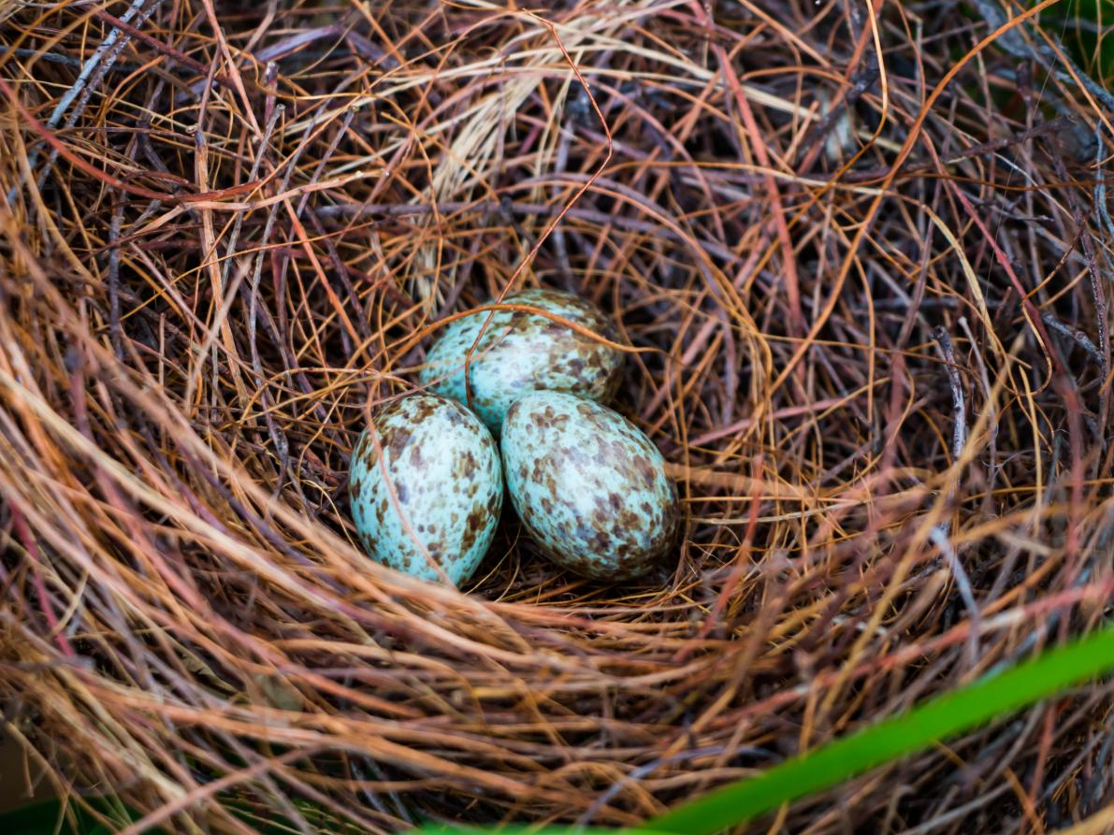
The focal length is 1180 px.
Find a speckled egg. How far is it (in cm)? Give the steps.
Location: (526, 354)
Opposite edges: (422, 374), (613, 338)
Span in the image = √((613 − 422)² + (374 − 338)²) = 194 px
Physical span ≈ 2.6 cm
Distance = focal length × physical span ÷ span in the image = 1180 × 2.6 ÷ 194 = 15.8 cm
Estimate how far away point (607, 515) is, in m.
0.14
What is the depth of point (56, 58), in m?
0.15
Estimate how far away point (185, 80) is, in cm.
15.7
